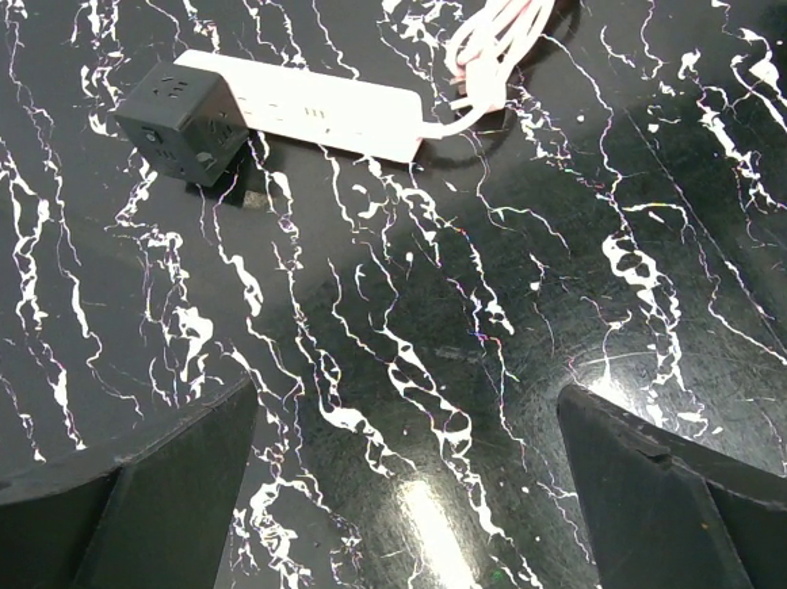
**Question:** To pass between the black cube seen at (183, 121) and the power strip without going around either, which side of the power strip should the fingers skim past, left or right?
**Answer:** left

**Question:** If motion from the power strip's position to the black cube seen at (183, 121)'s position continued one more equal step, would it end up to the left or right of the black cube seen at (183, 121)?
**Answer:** left

